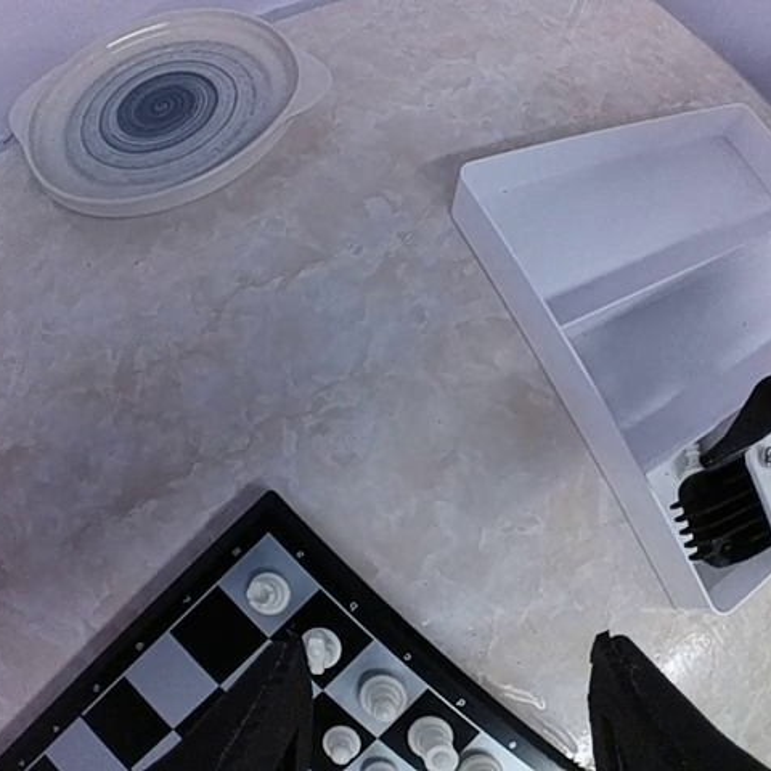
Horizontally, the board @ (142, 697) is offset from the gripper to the left.
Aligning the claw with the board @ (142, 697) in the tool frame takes 13.1 cm to the left and 12.0 cm down.
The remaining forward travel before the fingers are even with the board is 5.6 cm.
